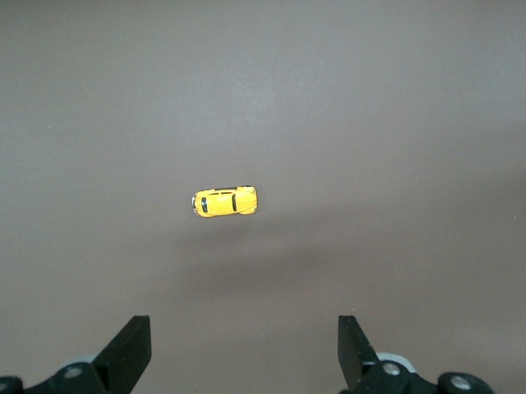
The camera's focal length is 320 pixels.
Question: Does aligning the hand with the yellow beetle car involve moving right? (Y/N)
Answer: N

Question: In the direction the gripper is pointing, how far off is the yellow beetle car? (Unit: cm)
Answer: 37.1

